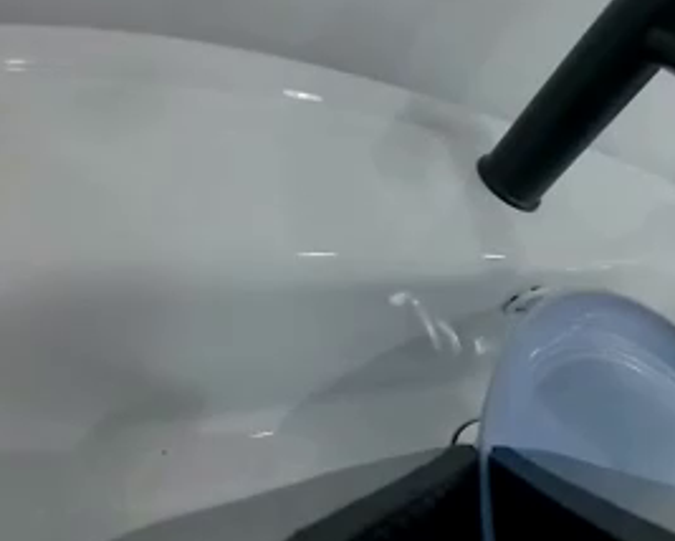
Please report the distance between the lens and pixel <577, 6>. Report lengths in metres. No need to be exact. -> approximately 0.19 m
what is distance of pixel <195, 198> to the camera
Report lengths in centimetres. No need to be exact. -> approximately 14 cm
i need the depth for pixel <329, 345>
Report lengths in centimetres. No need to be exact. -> approximately 18 cm
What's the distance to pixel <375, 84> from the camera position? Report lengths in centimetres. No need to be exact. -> approximately 20 cm
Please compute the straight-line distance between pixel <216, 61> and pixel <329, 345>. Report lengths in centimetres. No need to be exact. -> approximately 14 cm
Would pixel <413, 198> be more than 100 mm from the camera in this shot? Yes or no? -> yes
